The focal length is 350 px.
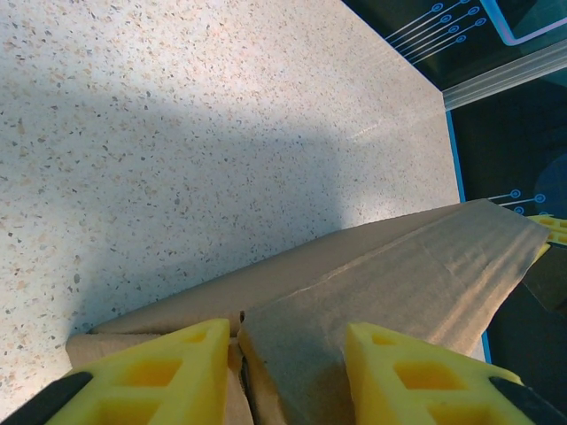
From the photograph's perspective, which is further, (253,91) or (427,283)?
(253,91)

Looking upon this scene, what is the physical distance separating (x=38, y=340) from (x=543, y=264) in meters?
0.34

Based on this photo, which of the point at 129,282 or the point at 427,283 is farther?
the point at 129,282

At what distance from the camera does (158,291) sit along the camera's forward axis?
237 millimetres

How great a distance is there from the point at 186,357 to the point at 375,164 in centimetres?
45.6

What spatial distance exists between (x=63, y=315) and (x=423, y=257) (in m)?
0.20

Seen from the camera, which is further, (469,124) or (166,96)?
(469,124)

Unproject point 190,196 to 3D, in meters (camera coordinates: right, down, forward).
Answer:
(-0.072, -0.012, 0.269)

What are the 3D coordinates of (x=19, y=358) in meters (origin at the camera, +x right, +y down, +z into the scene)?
(-0.138, 0.076, 0.178)

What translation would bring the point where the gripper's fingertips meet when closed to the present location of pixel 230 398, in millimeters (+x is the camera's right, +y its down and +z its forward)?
(-16, 18, 2)

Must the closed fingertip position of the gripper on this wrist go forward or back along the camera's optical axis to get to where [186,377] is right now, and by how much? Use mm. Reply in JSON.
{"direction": "back", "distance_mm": 31}

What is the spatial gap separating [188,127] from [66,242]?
0.13 metres

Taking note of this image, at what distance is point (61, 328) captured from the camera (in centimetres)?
19.3

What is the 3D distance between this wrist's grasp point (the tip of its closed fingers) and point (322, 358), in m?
0.01

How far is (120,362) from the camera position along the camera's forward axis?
2.66 inches

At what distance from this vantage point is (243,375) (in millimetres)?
93

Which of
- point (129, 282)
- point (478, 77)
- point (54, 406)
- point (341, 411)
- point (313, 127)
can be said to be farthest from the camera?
point (478, 77)

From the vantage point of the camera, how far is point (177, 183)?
0.863 feet

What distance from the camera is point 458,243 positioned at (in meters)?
0.20

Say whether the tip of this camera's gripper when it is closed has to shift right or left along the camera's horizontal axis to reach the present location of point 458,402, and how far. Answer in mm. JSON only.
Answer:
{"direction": "right", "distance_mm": 28}

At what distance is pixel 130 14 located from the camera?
26.0 cm

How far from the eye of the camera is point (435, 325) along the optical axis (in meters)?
0.14

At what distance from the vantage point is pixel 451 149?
774 mm

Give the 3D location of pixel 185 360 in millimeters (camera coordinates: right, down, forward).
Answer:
(-20, 30, 68)

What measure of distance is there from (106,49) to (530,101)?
79.9cm

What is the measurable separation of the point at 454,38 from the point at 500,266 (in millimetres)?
591

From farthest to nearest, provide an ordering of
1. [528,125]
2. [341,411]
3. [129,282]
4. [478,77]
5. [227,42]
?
[478,77]
[528,125]
[227,42]
[129,282]
[341,411]
